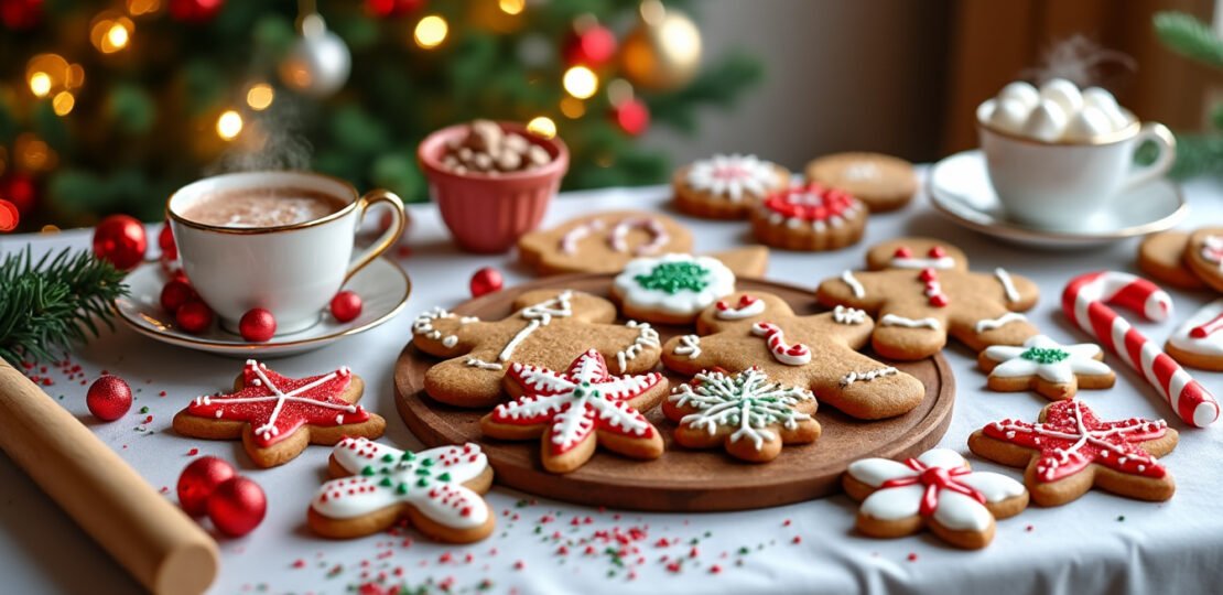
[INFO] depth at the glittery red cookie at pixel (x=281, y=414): 86.7 cm
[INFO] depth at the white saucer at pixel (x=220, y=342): 94.0 cm
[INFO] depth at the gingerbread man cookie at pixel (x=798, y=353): 90.1 cm
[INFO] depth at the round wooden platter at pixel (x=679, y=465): 83.1 cm
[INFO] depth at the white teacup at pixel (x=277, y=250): 93.2 cm
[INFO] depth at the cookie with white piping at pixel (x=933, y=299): 98.5 cm
